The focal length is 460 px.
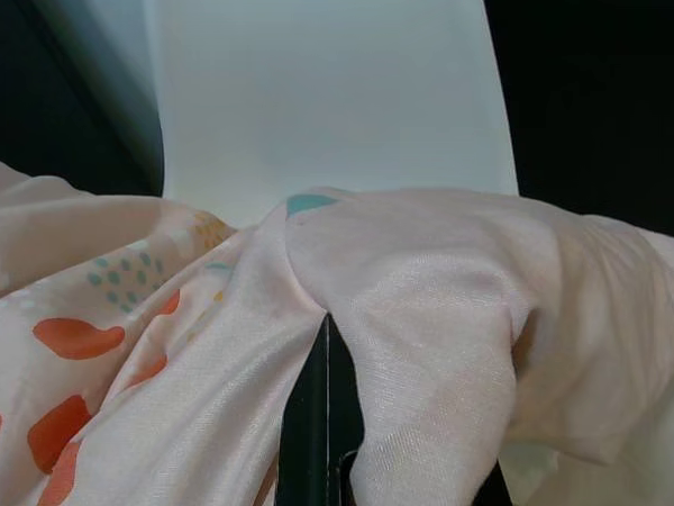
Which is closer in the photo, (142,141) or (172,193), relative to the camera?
(172,193)

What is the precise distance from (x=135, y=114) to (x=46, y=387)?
31.95 inches

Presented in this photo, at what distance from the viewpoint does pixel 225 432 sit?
0.096 m

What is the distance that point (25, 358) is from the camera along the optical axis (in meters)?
0.120

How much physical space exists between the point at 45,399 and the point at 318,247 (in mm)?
81

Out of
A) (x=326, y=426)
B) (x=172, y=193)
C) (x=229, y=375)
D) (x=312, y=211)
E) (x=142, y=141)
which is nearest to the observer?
(x=326, y=426)

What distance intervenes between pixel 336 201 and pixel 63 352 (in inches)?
3.56

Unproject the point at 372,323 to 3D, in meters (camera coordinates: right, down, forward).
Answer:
(0.007, 0.013, 0.086)

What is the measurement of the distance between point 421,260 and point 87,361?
9.9 centimetres

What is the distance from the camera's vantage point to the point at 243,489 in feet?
0.292

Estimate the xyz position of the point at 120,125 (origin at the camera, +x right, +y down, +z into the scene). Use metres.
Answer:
(-0.391, -0.231, 0.814)

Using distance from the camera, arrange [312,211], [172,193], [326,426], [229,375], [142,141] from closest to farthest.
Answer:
[326,426], [229,375], [312,211], [172,193], [142,141]

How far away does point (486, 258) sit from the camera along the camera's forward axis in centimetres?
9.0

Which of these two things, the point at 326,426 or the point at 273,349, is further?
the point at 273,349

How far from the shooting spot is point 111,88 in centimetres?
79.1

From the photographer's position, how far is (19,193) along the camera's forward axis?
0.609 feet

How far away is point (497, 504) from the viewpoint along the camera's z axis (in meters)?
0.062

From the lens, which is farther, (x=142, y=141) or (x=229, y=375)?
(x=142, y=141)

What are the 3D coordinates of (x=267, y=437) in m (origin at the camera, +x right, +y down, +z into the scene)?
(-0.014, 0.038, 0.095)

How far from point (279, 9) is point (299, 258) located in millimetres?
372

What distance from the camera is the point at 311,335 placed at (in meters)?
0.103

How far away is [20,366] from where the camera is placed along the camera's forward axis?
11.8 centimetres
